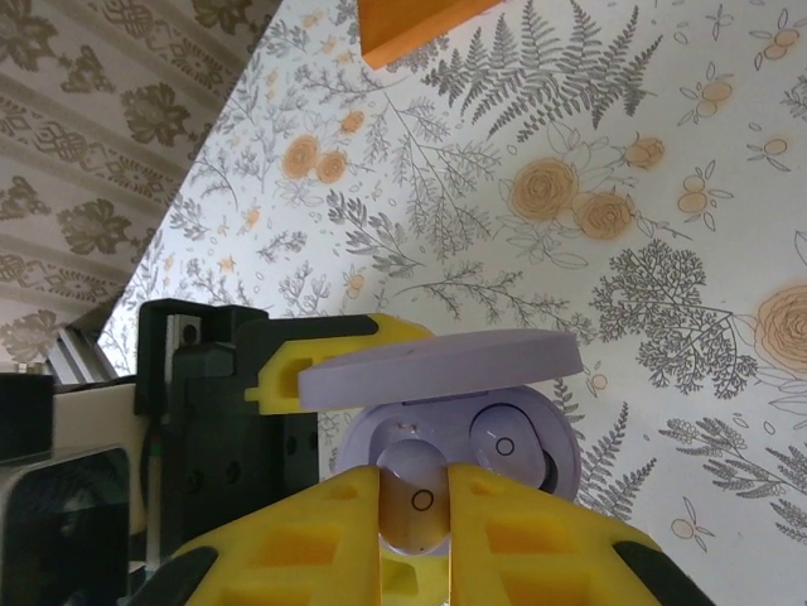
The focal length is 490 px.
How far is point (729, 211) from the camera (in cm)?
23.8
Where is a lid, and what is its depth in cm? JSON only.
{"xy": [472, 362], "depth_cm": 8.7}
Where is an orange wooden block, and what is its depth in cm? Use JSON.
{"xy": [394, 25], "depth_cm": 36.6}
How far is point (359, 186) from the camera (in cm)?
37.1
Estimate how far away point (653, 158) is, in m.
0.263
